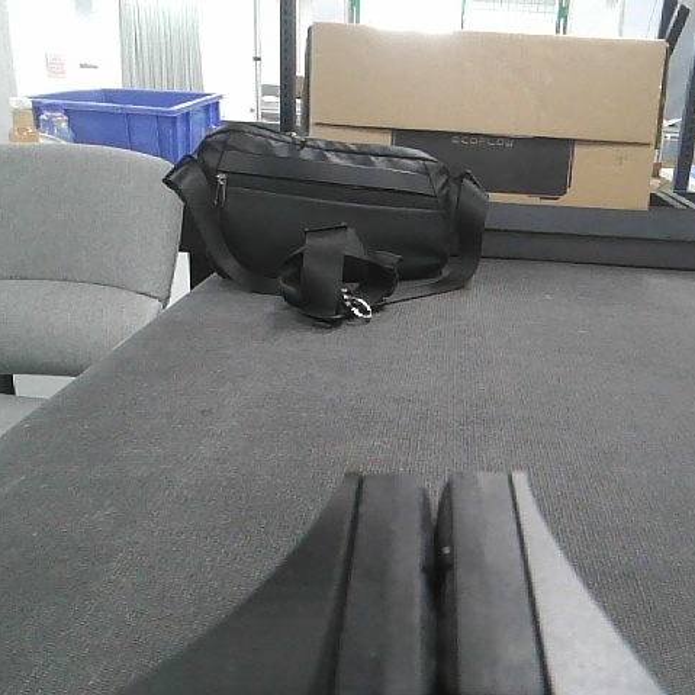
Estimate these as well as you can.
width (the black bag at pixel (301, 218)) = 13 in
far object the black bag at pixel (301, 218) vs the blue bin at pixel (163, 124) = the blue bin
